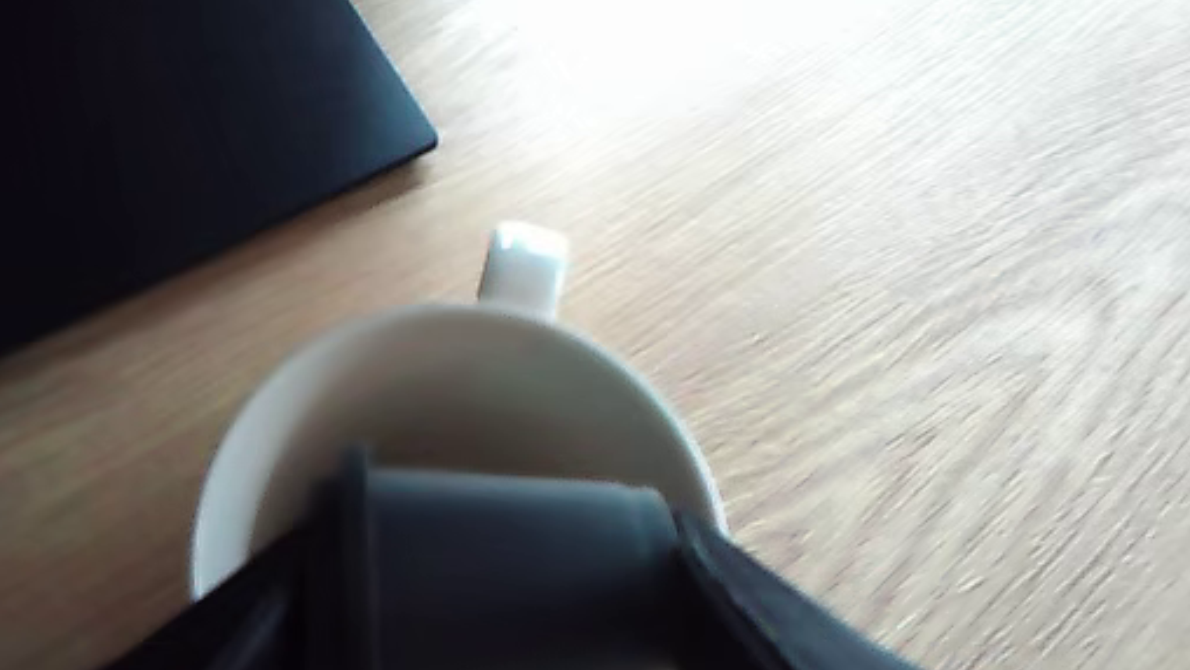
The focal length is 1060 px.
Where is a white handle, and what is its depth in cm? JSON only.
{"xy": [523, 275], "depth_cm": 18.9}
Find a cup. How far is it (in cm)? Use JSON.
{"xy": [476, 387], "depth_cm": 19.4}
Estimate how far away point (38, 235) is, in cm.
25.2
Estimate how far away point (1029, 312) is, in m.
0.271
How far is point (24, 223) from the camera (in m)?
0.253
